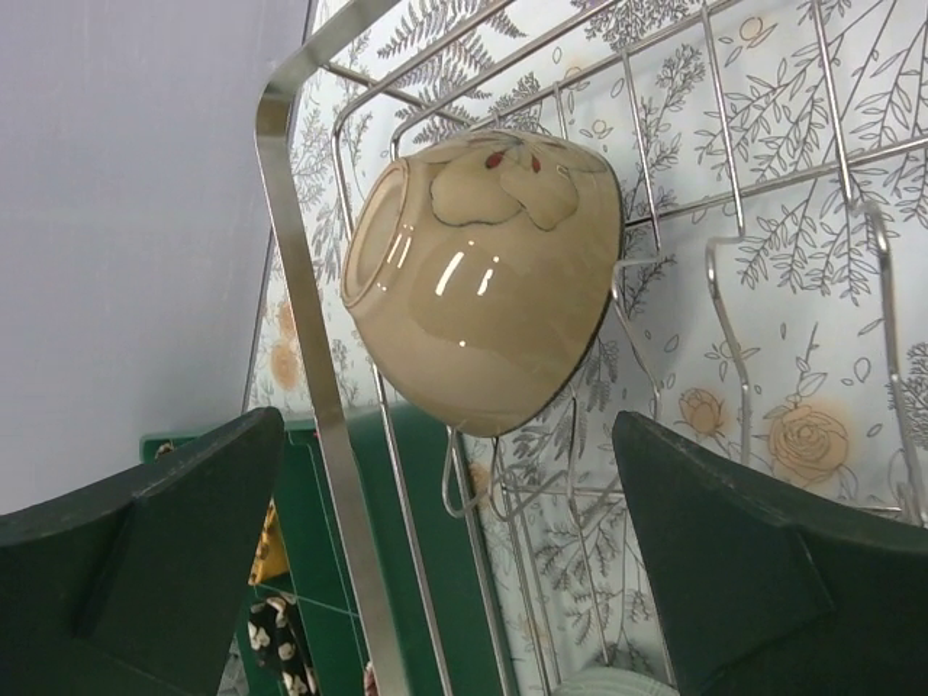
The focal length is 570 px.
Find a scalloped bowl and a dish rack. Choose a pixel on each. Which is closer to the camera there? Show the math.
Scalloped bowl: pixel (485, 250), depth: about 16.2 cm
Dish rack: pixel (508, 493), depth: about 31.7 cm
Comparison: 16.2 < 31.7
Answer: scalloped bowl
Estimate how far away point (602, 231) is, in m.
0.16
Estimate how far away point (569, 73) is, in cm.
25.0
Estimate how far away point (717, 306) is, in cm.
22.6
